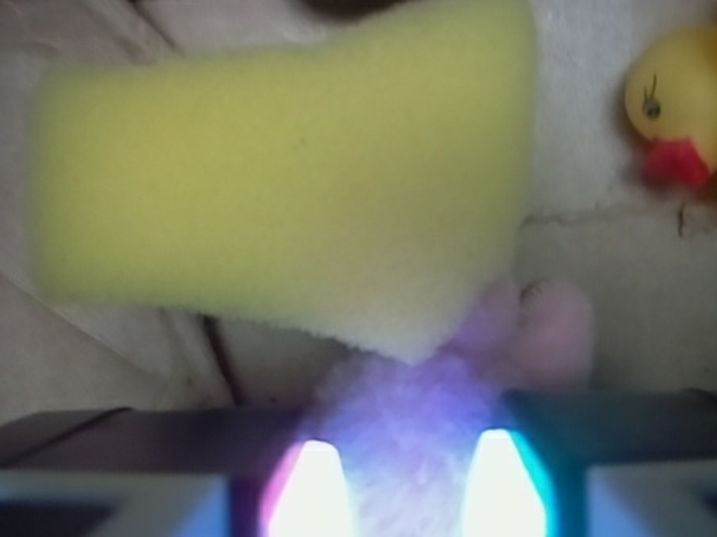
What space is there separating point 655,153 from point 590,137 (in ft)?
0.040

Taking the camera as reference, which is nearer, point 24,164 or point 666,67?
point 666,67

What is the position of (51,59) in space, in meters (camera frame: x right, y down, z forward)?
(-0.050, -0.034, 0.084)

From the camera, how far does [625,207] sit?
0.272 feet

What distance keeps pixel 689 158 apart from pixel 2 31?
107 millimetres

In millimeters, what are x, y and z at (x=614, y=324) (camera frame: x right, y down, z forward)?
(43, 10, 87)

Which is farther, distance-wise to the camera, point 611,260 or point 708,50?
point 611,260

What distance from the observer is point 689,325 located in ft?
0.278

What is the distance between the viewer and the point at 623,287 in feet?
0.281

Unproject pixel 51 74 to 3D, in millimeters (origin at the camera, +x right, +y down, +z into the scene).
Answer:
(-50, -32, 84)

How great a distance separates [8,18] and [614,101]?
0.323 feet

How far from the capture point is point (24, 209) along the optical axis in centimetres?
9.0

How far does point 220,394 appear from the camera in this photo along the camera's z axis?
3.59 inches

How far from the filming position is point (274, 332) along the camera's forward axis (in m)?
0.091

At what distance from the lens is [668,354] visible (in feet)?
0.283

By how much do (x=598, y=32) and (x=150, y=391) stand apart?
3.78 inches

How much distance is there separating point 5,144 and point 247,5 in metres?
0.048

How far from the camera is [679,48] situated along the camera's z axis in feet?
0.218

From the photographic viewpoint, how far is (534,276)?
87 mm

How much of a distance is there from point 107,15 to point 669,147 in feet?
0.275

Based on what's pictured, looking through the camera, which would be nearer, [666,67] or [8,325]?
[666,67]
